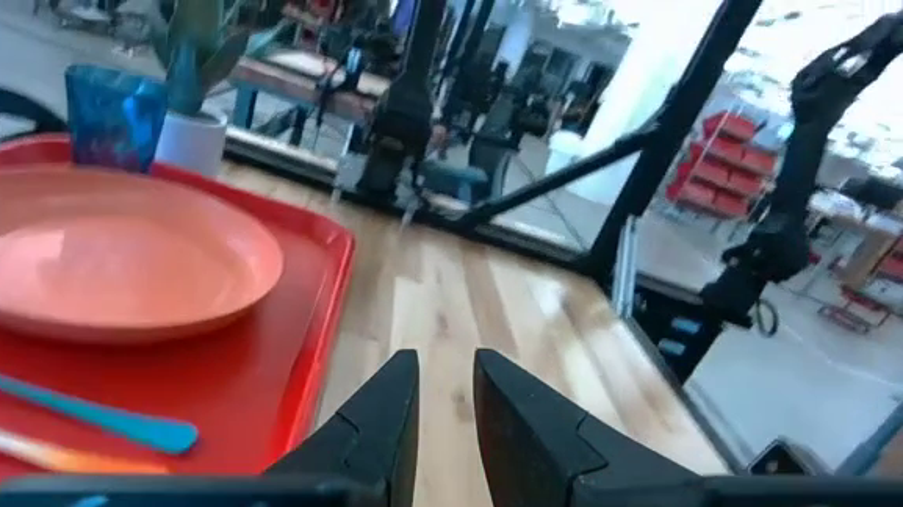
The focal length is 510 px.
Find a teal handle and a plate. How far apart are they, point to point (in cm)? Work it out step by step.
Teal handle: pixel (168, 435), depth: about 27.9 cm
Plate: pixel (86, 255), depth: about 40.7 cm
Offset in the image plane: about 16.6 cm
Depth offset = 40.7 - 27.9 = 12.8 cm
Straight-line distance = sqrt(offset in the image plane^2 + depth offset^2) = sqrt(16.6^2 + 12.8^2) = 21.0 cm
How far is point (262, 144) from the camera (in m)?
0.811
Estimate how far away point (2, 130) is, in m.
0.552
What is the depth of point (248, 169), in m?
0.727
